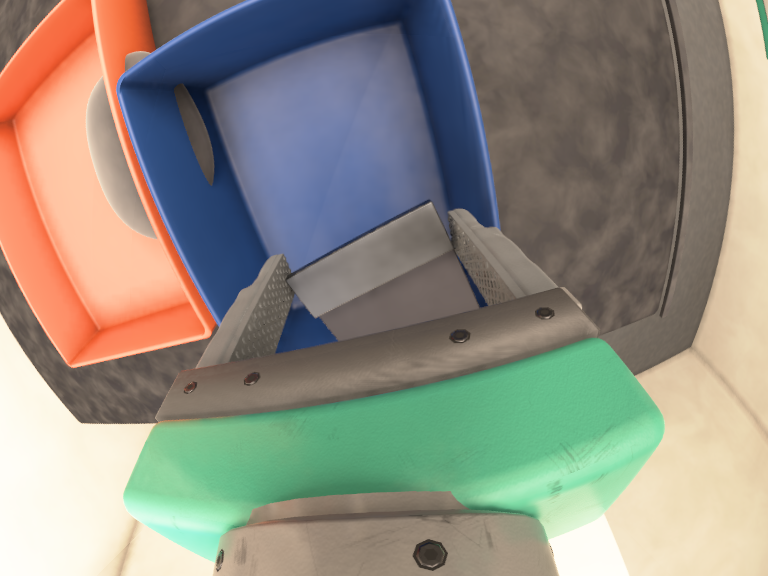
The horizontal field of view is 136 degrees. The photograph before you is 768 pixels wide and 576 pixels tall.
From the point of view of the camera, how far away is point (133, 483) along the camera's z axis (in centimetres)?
4.6

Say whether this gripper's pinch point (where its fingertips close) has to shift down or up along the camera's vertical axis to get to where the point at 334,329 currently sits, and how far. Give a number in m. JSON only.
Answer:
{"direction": "down", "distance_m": 0.048}

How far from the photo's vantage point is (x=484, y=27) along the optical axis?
220mm

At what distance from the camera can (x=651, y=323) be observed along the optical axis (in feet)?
4.690

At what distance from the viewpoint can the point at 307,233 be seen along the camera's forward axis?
0.308 meters

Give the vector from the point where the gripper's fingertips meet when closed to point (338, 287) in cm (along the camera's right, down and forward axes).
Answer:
(-1.6, 2.1, -0.7)

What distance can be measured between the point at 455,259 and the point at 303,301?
9.0 centimetres

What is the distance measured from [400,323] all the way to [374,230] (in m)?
0.065

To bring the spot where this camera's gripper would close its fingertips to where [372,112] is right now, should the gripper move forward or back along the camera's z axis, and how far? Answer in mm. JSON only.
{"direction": "forward", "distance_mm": 72}

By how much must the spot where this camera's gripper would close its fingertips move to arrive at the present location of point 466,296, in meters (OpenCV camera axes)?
(0.059, 0.027, 0.009)

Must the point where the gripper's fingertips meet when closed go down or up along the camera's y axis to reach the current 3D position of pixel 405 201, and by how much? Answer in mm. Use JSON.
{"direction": "up", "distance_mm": 60}

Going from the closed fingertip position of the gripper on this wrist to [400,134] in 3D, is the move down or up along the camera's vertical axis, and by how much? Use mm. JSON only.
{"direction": "up", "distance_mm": 116}

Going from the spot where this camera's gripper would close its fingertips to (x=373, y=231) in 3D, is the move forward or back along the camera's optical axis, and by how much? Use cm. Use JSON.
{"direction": "back", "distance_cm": 2.1}

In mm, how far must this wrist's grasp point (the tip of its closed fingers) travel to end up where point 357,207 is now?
128

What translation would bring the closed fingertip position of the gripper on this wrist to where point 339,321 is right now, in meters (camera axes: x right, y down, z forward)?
(-0.019, 0.042, 0.012)

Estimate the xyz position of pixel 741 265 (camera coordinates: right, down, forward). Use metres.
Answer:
(2.108, -0.133, 1.053)

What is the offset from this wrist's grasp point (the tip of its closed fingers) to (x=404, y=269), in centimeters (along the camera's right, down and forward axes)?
(2.0, 1.2, -1.0)

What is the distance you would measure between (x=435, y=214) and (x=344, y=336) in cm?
9.5

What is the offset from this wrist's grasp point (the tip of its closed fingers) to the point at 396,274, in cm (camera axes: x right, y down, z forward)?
(1.6, 1.4, -0.9)

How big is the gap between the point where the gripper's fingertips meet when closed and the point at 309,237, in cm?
14.5
